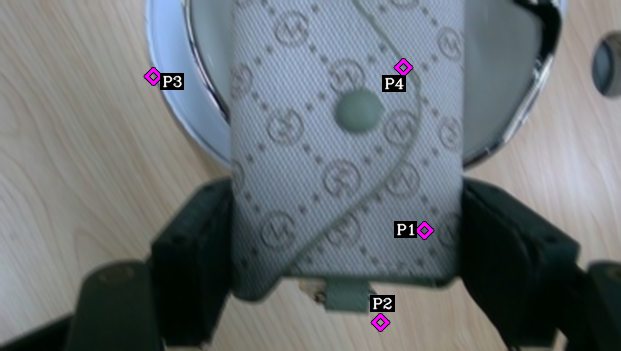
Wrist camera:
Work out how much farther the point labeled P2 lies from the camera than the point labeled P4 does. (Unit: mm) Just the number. 156
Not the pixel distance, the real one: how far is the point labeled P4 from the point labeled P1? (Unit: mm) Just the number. 39
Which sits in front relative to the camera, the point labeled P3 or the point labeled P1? point labeled P1
